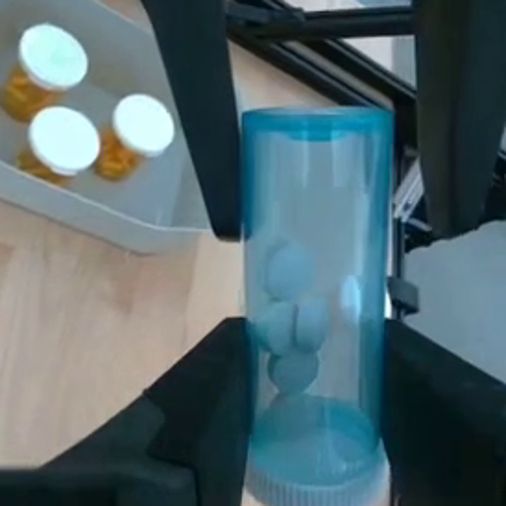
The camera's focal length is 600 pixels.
Question: How long would the bottle near [47, 72] be if I held it up to a ruler? Roughly is fine. Spell it out.
Answer: Seven centimetres.

Question: For the bottle near [47, 72], is its width over 2 centimetres?
Answer: Yep.

Question: Where along the depth axis is the bottle near [47, 72], counting from the camera? Roughly is fine. Spell it out.
Answer: Thirty-nine centimetres.

Question: Find the depth of the round white cap near [63, 135]. Roughly is fine. Spell it out.
Answer: Thirty-eight centimetres.

Question: Grasp planning: width of the round white cap near [63, 135]? Roughly is fine. Spell it out.
Answer: Five centimetres.

